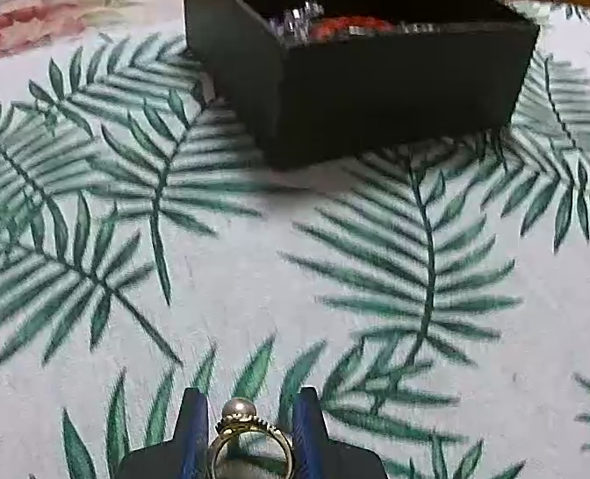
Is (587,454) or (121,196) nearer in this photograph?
(587,454)

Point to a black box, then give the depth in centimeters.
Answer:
[392,95], 20.4 centimeters

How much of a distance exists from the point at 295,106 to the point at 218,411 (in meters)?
0.11

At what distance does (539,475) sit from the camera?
131 mm

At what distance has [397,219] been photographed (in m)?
0.20

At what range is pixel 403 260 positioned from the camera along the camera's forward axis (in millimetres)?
183

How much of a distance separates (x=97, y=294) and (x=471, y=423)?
0.12 metres

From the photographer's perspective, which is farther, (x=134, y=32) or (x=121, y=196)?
(x=134, y=32)

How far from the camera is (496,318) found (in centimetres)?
16.8

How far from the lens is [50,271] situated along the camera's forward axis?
6.63 inches

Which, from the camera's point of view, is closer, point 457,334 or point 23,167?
point 457,334

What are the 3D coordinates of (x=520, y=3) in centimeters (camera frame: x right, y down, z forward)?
(18.7, -19.4, 38.6)

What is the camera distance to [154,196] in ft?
0.65

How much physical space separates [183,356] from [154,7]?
107.7 cm

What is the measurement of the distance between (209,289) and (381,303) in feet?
0.18

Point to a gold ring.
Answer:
[248, 458]

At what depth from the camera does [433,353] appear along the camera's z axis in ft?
0.52

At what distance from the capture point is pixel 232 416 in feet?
0.41

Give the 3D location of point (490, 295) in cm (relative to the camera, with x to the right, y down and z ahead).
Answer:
(6.7, 1.8, 17.5)
